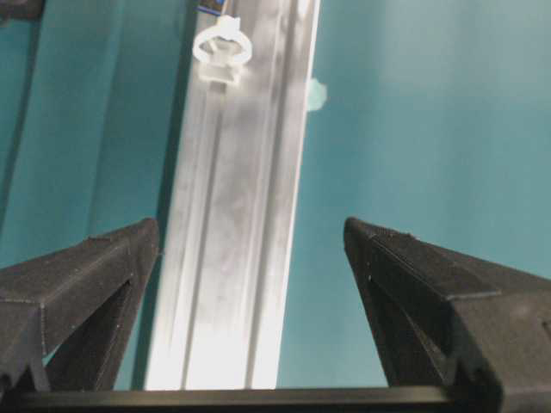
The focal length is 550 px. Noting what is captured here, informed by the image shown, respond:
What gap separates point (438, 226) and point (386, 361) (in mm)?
179

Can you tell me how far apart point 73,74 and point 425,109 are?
0.630ft

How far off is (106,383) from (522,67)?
0.29 meters

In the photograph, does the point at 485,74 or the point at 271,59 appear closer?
the point at 271,59

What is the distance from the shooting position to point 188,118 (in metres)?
0.26

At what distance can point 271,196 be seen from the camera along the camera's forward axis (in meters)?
0.27

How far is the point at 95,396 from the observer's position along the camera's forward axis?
0.239 ft

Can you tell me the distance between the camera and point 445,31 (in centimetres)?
31.1

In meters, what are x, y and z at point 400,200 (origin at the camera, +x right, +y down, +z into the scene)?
(0.074, -0.002, 0.296)

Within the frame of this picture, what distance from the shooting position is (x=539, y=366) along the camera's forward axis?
71mm

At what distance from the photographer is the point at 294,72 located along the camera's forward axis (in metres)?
0.27

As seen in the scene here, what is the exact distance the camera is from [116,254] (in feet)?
0.39

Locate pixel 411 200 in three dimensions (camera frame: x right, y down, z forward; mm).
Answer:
(79, -1, 297)

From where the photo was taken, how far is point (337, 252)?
29.0cm

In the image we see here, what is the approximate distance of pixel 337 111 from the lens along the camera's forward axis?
0.984ft

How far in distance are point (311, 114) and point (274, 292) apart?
0.10m

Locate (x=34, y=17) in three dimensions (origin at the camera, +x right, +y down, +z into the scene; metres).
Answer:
(-0.124, -0.100, 0.292)

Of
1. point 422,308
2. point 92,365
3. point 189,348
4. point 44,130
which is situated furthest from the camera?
point 44,130

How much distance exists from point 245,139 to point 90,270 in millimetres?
171

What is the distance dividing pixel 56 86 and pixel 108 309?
0.646 feet

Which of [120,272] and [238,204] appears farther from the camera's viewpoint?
[238,204]

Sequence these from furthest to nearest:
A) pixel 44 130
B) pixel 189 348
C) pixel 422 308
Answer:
pixel 44 130
pixel 189 348
pixel 422 308

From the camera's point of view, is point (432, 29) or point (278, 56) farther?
point (432, 29)
